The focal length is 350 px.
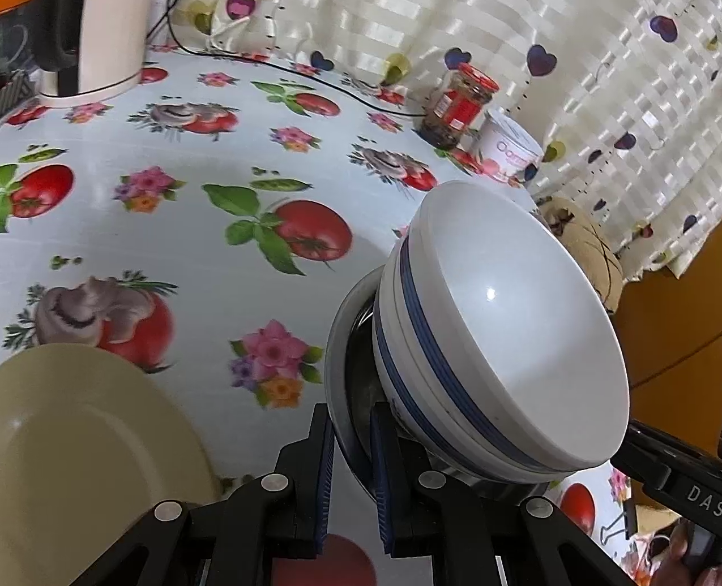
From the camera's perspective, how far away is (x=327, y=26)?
0.416 metres

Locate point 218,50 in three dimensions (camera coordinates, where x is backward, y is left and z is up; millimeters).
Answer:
(-433, 224, 404)

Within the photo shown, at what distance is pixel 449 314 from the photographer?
7.6 cm

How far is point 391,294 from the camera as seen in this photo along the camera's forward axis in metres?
0.098

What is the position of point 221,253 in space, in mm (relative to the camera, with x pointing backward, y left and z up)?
(-227, 96, 29)

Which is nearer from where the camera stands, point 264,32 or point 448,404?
point 448,404

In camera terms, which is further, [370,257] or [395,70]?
[395,70]

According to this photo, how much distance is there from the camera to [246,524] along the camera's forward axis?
5.6 centimetres

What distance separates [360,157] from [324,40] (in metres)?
0.265

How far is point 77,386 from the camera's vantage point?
12.3 cm

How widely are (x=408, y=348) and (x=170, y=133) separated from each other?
32.0cm

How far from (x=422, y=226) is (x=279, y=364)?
0.141m

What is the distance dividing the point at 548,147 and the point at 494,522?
770 mm

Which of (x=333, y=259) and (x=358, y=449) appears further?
(x=333, y=259)

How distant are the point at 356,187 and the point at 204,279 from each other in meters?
0.182

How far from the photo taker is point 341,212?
0.301 metres

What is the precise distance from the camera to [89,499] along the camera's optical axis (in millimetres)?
106

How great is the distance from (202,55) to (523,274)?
550mm

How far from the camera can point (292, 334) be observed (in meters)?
0.216

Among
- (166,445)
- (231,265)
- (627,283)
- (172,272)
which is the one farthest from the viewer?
(627,283)

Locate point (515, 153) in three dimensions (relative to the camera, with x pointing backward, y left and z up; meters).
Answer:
(-0.463, -0.234, 0.216)

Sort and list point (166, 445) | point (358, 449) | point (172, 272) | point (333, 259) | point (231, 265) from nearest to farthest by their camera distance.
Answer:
point (358, 449) → point (166, 445) → point (172, 272) → point (231, 265) → point (333, 259)

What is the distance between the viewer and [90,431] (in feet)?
0.398
